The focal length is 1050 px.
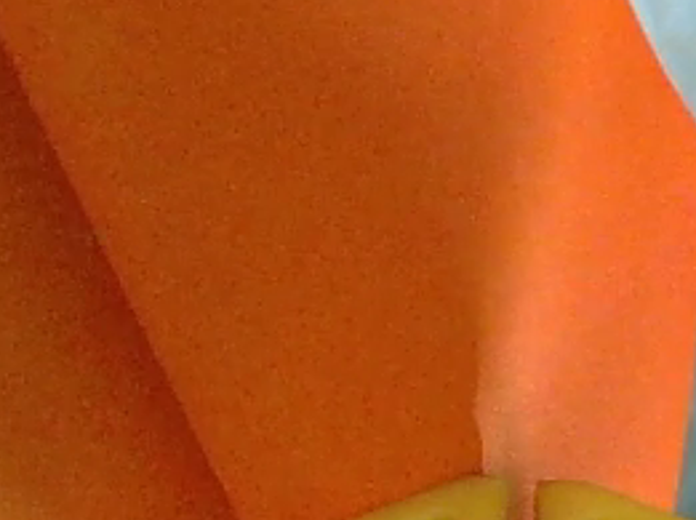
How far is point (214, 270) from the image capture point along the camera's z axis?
0.084 m

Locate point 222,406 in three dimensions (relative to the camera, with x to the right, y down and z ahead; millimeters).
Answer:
(-10, 12, 89)

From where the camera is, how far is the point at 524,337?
0.100m

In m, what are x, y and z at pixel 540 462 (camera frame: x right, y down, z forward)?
(0.019, 0.020, 0.106)

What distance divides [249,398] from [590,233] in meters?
0.039

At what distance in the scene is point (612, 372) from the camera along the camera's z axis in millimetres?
115

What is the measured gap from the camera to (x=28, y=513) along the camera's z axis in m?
0.082

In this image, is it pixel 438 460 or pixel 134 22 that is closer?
pixel 134 22

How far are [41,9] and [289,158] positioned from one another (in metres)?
0.021

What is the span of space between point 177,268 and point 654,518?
0.041 m

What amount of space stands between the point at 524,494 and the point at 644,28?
0.177ft

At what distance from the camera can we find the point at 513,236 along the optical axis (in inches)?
3.76

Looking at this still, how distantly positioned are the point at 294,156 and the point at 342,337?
0.017m

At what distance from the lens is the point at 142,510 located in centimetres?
8.9

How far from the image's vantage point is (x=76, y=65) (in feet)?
0.241

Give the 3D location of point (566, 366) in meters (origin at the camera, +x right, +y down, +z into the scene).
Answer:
(0.022, 0.011, 0.107)

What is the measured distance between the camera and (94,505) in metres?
0.086

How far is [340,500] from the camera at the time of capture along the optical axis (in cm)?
9.6

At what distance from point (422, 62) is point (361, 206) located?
0.013 m
